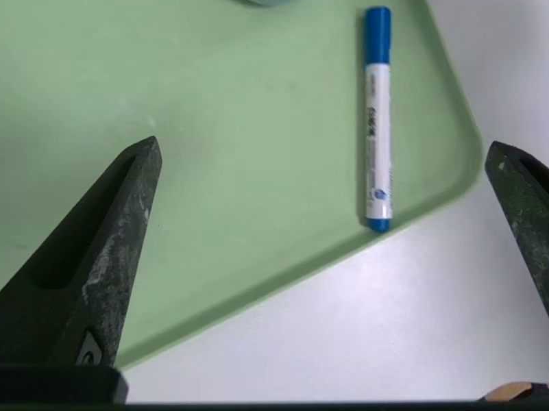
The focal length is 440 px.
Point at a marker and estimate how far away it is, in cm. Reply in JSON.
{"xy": [380, 175], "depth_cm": 28.2}
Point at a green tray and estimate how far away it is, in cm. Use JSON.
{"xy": [59, 40], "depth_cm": 25.4}
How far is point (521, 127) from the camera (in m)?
0.327
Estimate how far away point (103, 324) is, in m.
0.081
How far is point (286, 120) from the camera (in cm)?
28.4
